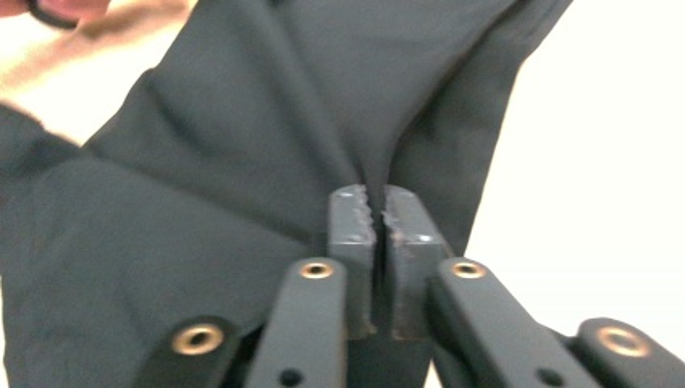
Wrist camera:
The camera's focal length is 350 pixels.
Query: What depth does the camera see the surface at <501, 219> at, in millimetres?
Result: Around 127 mm.
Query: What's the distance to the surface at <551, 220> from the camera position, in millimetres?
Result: Around 135 mm.
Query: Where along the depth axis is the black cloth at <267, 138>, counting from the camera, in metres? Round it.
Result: Around 0.18 m.
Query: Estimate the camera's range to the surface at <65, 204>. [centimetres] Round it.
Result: Around 18 cm.
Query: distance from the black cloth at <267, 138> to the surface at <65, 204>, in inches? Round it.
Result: Around 4 in.
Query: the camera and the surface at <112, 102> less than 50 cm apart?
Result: Yes.
